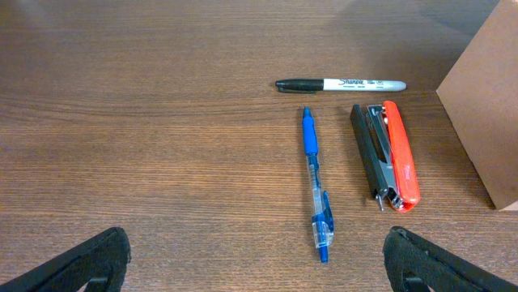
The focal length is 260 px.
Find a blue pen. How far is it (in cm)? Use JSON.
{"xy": [322, 216], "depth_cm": 20.0}
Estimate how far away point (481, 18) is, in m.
0.35
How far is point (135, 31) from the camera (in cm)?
36.4
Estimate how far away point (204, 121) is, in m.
0.27
